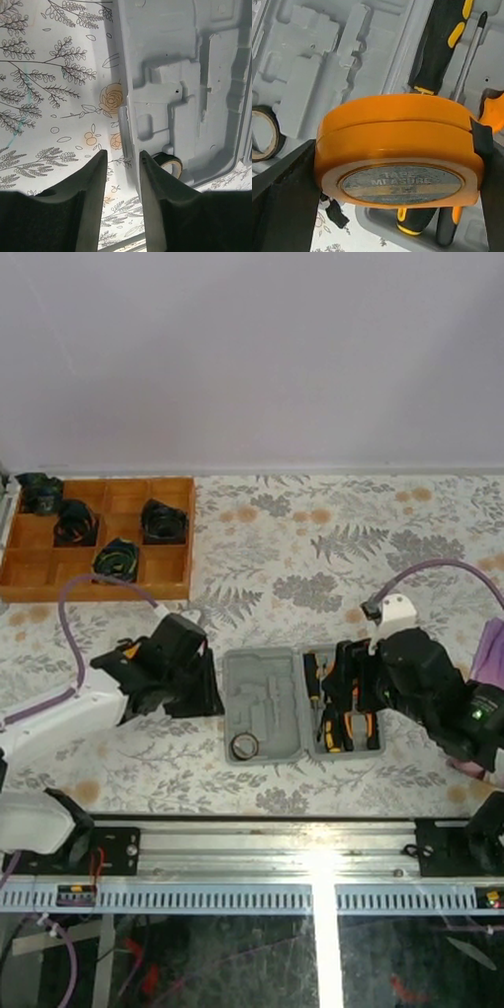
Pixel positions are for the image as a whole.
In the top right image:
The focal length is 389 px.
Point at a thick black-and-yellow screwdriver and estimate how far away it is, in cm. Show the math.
Position in the image: (441, 27)
Edges: (424, 27), (459, 39)
Span in the image = sqrt((459 - 424)^2 + (39 - 27)^2) = 37 px
True span: about 2.5 cm
Distance = focal length * true span / span in the image = 389 * 2.5 / 37 = 26.3 cm
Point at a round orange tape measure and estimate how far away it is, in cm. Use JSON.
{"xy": [399, 141], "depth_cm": 11.2}
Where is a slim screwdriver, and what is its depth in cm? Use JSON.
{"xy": [471, 51], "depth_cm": 26.0}
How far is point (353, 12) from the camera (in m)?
0.293
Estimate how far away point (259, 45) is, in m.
0.320
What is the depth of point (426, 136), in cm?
11.4
